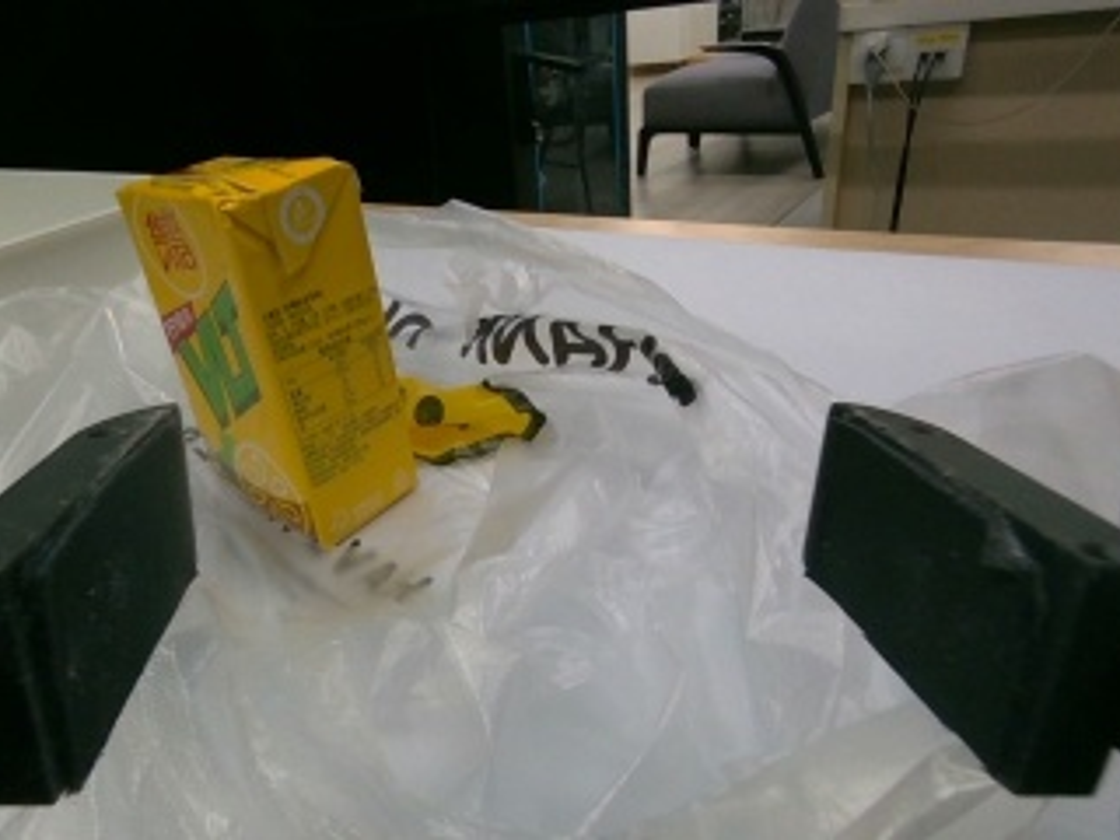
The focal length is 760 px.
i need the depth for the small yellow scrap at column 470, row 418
I'd estimate 27.0 centimeters.
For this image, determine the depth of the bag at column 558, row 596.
18.5 centimeters.
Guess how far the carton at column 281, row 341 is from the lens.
Roughly 20.2 centimeters.
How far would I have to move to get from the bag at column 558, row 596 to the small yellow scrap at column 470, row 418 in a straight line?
Just about 9.7 centimeters.
